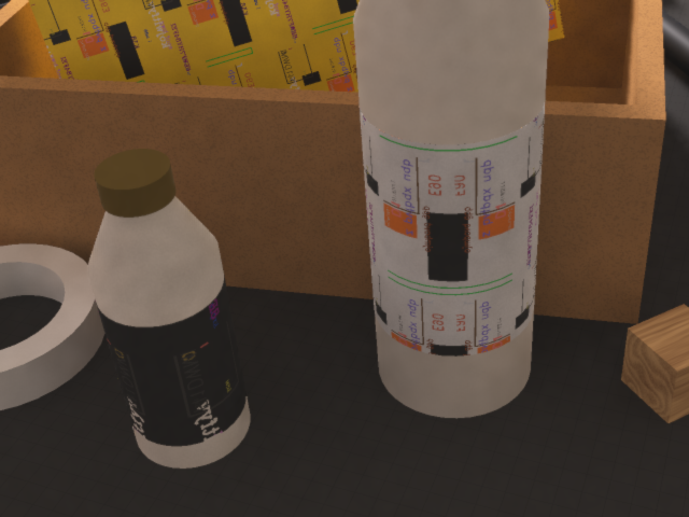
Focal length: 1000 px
how far is the bottle at (166, 315) from the cube at (676, 362) in real life
(Unit: millimetres)
About 224 mm.
distance from the point at (38, 73) to the point at (482, 58) (millimetres)?
About 358 mm.
The point at (580, 265) nearer to the lens than the bottle at (166, 315)? Yes or no?
No.
